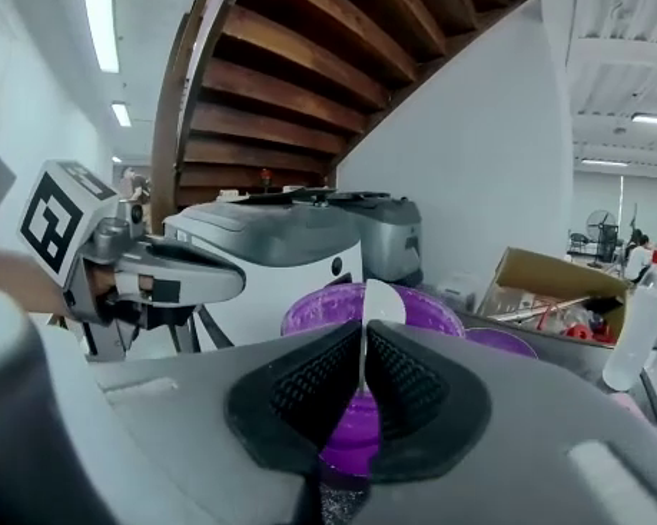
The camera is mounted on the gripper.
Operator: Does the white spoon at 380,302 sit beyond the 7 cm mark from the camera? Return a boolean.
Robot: True
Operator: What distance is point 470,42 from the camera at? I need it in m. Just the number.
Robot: 0.700
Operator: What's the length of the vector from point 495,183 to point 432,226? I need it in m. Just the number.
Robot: 0.513
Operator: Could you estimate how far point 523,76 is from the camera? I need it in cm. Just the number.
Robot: 63.0
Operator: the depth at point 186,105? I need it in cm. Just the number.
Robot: 79.8
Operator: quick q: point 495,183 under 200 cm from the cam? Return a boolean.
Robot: True
